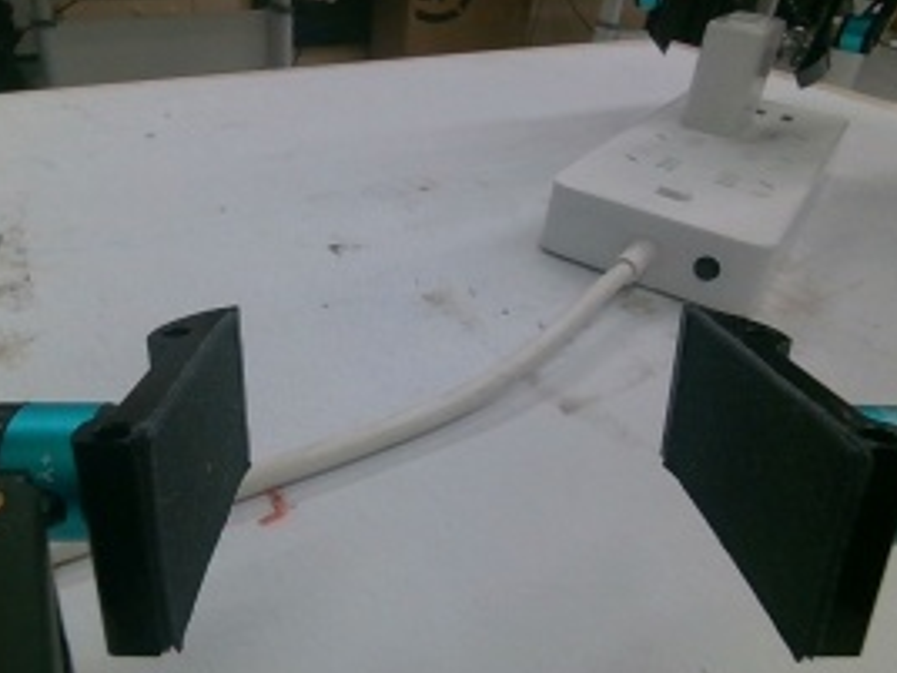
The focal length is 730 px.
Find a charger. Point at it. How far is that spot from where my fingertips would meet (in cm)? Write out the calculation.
Where the fingertips would meet: at (457, 399), depth ≈ 11.4 cm
Charger: at (731, 71), depth ≈ 34.3 cm
Forward = object depth - fingertip depth = 34.3 - 11.4 = 22.9 cm
Right of the fingertips ≈ 15.0 cm
Down from the fingertips ≈ -14.0 cm
Straight-line distance = √(forward² + right² + down²) = √(22.9² + 15.0² + (-14.0)²) = 30.7 cm
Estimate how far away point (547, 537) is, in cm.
17.6
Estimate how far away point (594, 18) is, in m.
2.555
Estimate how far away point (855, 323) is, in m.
0.273
